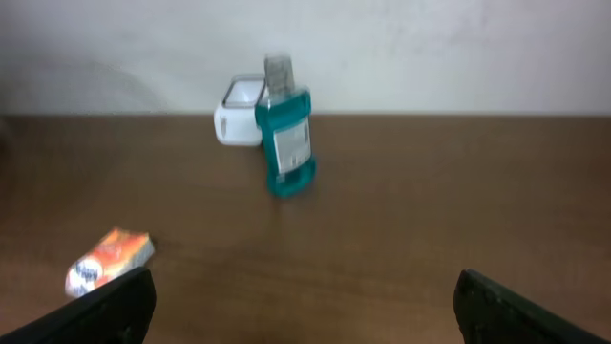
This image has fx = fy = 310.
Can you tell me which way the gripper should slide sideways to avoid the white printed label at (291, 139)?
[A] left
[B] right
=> B
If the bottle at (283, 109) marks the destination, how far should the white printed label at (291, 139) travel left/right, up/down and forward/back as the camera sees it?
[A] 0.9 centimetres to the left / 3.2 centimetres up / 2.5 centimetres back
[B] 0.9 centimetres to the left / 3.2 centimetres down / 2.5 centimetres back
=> A
